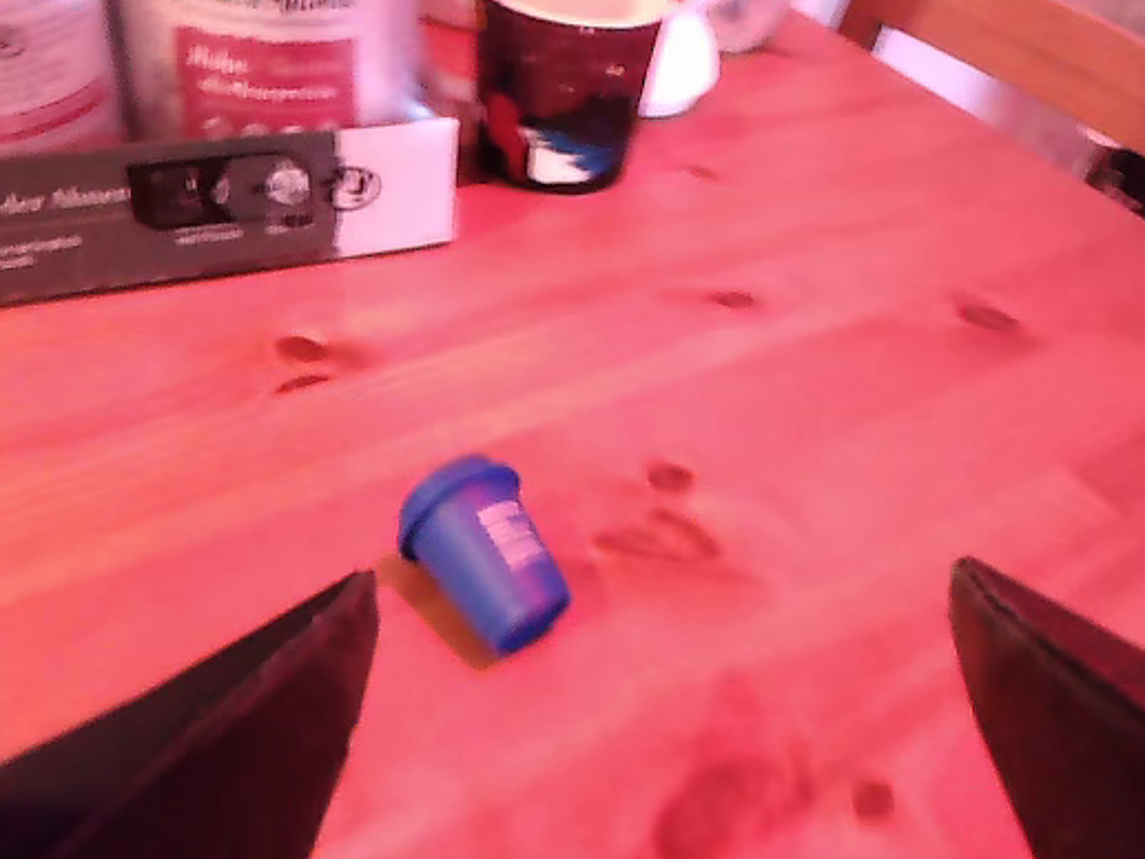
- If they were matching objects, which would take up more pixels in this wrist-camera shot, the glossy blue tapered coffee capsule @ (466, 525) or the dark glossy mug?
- The glossy blue tapered coffee capsule
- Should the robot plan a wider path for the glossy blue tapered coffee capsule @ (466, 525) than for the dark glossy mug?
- No
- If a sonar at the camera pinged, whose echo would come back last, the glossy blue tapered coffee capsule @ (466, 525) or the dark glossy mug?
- The dark glossy mug
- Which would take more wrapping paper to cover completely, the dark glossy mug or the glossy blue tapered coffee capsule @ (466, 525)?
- The dark glossy mug
